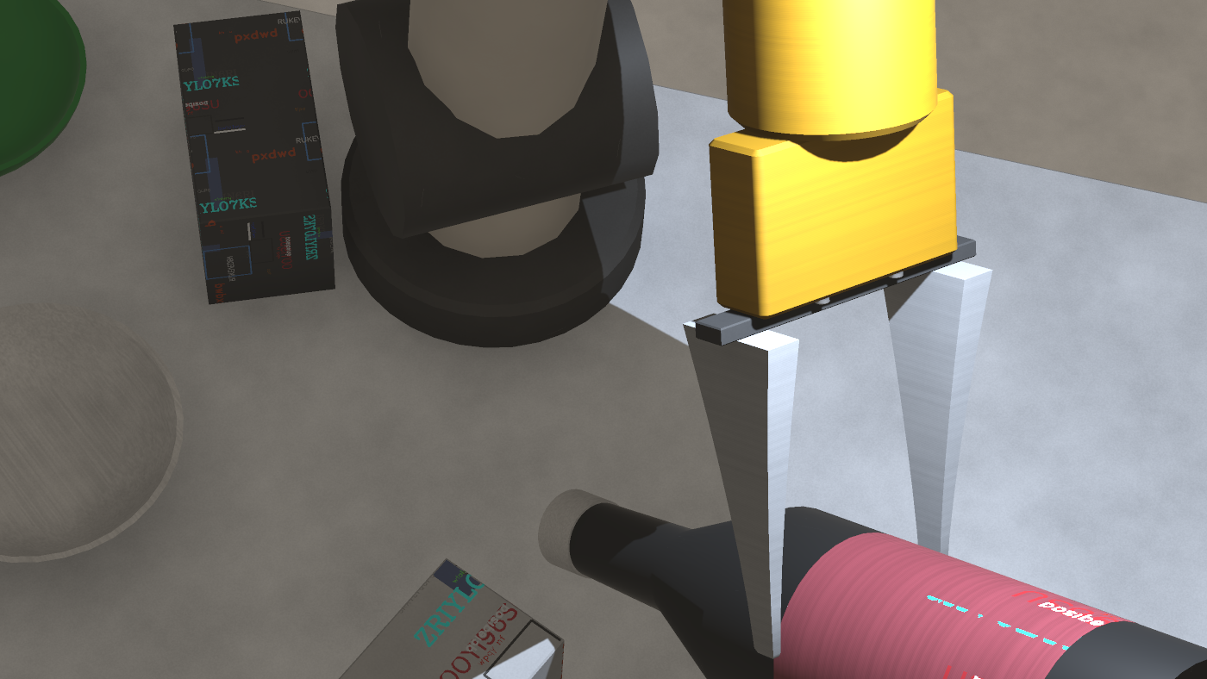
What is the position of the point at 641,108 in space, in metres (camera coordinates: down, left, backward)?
(-0.102, -0.017, -1.496)

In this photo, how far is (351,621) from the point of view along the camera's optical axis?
151.1cm

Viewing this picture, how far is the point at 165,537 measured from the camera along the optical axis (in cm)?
152.9

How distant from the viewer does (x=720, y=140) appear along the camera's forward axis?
1.08 metres

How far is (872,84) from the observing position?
1.06 metres

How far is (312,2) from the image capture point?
2699 millimetres

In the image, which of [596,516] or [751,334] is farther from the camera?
[596,516]

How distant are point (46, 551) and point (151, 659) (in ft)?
0.22

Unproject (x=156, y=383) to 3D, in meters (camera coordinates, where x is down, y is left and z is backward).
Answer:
(0.020, 0.204, -1.546)

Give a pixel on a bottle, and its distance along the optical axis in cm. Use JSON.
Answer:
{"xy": [852, 603], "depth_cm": 111.8}

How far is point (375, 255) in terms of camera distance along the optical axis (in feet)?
5.16

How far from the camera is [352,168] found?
5.237 ft

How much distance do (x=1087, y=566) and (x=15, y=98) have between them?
561 mm

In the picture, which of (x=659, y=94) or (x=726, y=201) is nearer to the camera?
(x=726, y=201)

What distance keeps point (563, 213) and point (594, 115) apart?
9.0 cm

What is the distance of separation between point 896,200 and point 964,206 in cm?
53.8

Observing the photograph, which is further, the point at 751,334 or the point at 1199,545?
the point at 1199,545

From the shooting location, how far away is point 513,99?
1.45m
